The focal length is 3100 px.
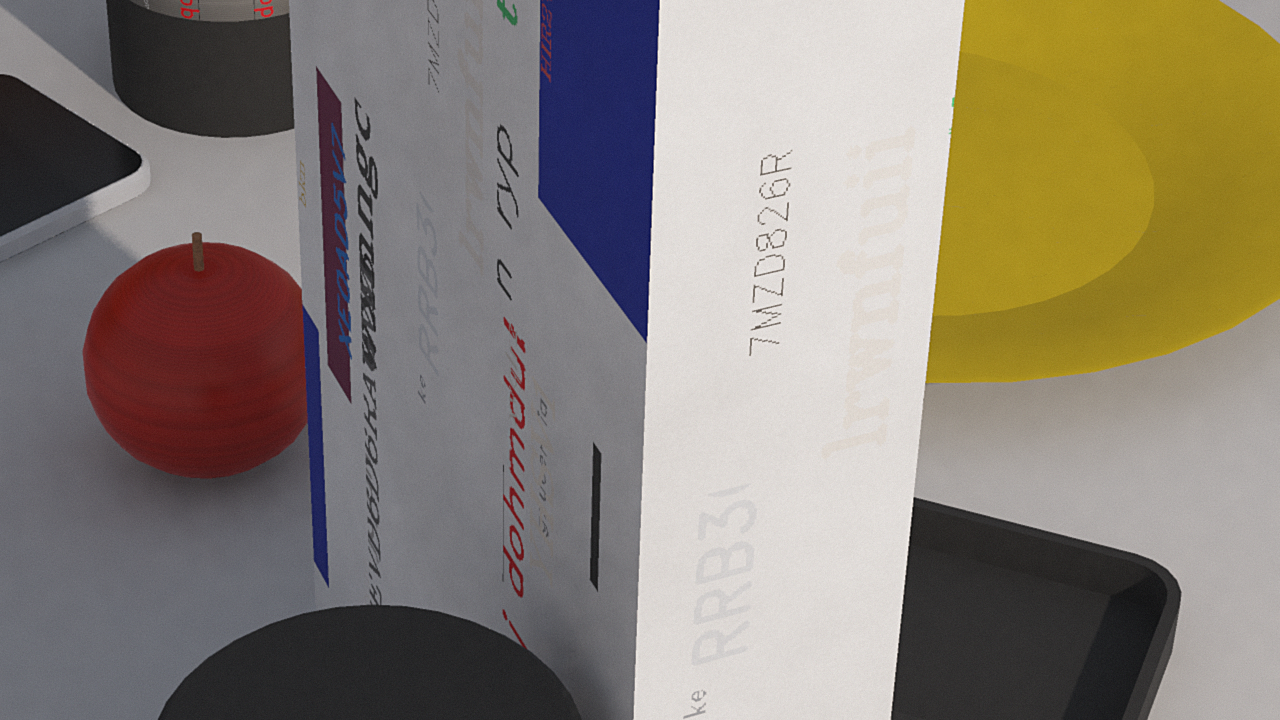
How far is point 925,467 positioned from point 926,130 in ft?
1.045

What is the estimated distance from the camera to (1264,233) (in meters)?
0.874

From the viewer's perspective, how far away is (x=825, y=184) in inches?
19.49

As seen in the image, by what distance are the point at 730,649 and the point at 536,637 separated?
0.183 feet

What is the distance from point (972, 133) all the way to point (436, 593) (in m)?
0.340

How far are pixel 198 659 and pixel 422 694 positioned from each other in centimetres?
20.1

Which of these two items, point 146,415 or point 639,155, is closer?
point 639,155

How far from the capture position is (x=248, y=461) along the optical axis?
30.66 inches

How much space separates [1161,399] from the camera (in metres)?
0.835

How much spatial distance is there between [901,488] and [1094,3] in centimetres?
46.7

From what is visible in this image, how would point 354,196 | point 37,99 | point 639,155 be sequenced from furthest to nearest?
1. point 37,99
2. point 354,196
3. point 639,155

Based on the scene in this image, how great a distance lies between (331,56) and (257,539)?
0.600ft

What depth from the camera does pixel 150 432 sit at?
767mm

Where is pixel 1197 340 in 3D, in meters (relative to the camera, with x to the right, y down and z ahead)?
(0.148, -0.005, 0.821)

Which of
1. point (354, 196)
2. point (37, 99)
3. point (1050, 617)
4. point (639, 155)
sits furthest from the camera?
point (37, 99)

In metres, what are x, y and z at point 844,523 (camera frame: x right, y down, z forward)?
(0.036, 0.029, 0.541)

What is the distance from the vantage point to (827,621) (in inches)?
21.79

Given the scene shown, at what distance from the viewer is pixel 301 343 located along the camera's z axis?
77.5 centimetres

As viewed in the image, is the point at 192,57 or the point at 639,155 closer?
the point at 639,155

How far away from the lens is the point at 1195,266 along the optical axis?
0.867 metres

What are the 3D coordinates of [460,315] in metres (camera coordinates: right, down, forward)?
(-0.034, -0.008, 0.589)

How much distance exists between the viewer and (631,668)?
1.778ft
